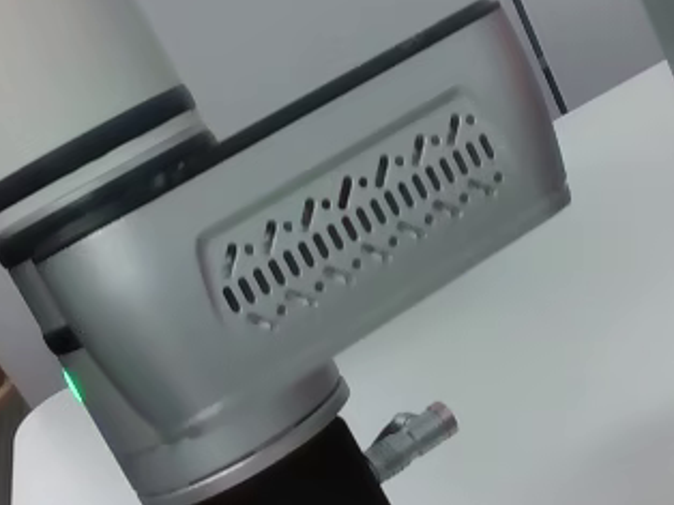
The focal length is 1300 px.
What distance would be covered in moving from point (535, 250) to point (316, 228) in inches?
14.59

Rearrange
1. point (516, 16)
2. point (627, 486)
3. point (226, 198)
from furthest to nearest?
point (516, 16)
point (627, 486)
point (226, 198)

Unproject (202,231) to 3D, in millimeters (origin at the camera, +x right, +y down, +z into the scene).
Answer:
(-30, -5, 289)

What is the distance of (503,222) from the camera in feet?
1.016

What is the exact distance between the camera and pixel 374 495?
32.8 centimetres

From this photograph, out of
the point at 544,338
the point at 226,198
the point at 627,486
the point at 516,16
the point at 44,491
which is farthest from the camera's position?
the point at 516,16

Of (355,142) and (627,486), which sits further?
(627,486)

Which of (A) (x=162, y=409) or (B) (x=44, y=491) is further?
(B) (x=44, y=491)

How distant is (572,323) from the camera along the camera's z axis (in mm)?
585

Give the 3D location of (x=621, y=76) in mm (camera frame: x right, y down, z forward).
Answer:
(175, -108, 805)

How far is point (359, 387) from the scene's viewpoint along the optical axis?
62.2 centimetres

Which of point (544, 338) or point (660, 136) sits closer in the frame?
point (544, 338)

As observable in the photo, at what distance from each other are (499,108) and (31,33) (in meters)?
0.110

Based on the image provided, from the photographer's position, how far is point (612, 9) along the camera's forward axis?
2.591 feet

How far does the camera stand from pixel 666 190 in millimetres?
641

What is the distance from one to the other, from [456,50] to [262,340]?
8.1cm

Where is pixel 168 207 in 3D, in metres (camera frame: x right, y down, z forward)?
(-0.037, -0.010, 0.287)

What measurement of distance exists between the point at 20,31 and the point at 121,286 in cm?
6.5

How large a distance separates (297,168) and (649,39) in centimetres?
55.5

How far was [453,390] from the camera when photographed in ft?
1.924

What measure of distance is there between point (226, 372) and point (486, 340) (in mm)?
324

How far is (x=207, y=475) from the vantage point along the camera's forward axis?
0.307m

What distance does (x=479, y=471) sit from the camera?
1.744 feet
